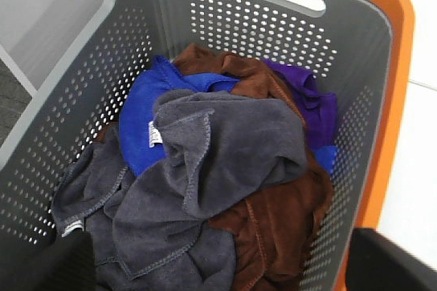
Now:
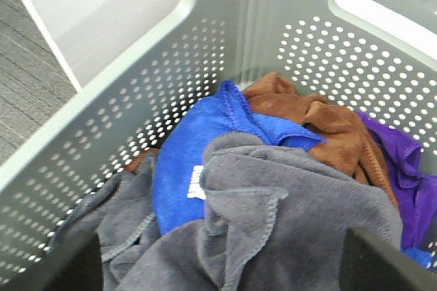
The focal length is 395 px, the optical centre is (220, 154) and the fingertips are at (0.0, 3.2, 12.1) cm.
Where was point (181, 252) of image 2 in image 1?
[155, 184]
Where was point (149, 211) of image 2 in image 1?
[123, 164]
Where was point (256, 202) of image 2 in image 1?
[196, 124]
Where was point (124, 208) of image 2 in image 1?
[103, 167]
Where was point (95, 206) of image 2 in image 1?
[79, 172]
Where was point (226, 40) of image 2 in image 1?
[148, 24]
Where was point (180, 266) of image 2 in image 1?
[156, 193]
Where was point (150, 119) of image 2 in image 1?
[104, 96]
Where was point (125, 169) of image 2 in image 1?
[94, 141]
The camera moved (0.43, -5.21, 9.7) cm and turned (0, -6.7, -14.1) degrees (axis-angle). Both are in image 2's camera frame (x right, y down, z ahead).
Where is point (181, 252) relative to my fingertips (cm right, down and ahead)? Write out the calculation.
In image 1: (155, 184)
Lens distortion: small
Without the rotation = (155, 184) rotated by (0, 6.7, 14.1) degrees = (196, 173)
Disparity in y = 173 - 252 = -79 px
Pixels from centre = 173 - 154 = 19 px
Depth = (focal length * move down - pixels from centre * move ahead) / disparity = (395 * (-5.21) - 19 * 9.7) / (-79) = (-2057.95 - 184.3) / (-79) = -2242.25 / (-79) = 28.4 cm
Right of the camera = (x - centre x) * depth / focal length = (181 - 220) * 28.4 / 395 = -2.8 cm
Down from the camera = (y - centre y) * depth / focal length = (252 - 154) * 28.4 / 395 = 7.0 cm
From the fingertips = (right, down, depth) - fingertips = (-2.8, 7.0, 28.4) - (0.0, 3.2, 12.1) = (-2.8, 3.8, 16.3) cm
Would closing now pinch that exact spot? no
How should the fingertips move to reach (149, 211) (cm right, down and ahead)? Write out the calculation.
In image 1: (123, 164)
Lens distortion: small
Without the rotation = (123, 164) rotated by (0, 6.7, 14.1) degrees = (171, 146)
Disparity in y = 146 - 211 = -65 px
Pixels from centre = 146 - 154 = -8 px
Depth = (focal length * move down - pixels from centre * move ahead) / disparity = (395 * (-5.21) - (-8) * 9.7) / (-65) = (-2057.95 - (-77.6)) / (-65) = -1980.35 / (-65) = 30.5 cm
Right of the camera = (x - centre x) * depth / focal length = (149 - 220) * 30.5 / 395 = -5.5 cm
Down from the camera = (y - centre y) * depth / focal length = (211 - 154) * 30.5 / 395 = 4.4 cm
From the fingertips = (right, down, depth) - fingertips = (-5.5, 4.4, 30.5) - (0.0, 3.2, 12.1) = (-5.5, 1.2, 18.4) cm
Would closing now pinch that exact spot? no
